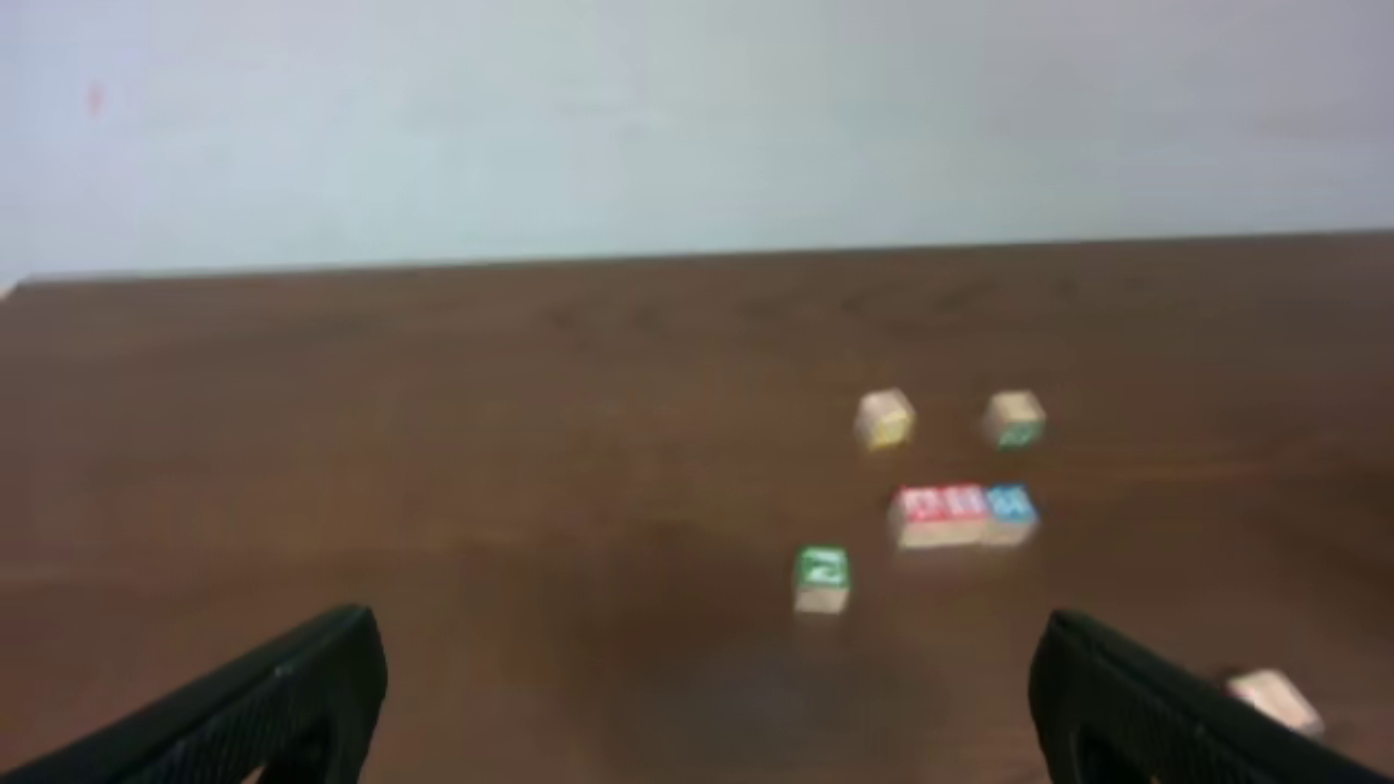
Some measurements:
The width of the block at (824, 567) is 3.4 centimeters.
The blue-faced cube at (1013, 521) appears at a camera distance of 48.2 centimeters.
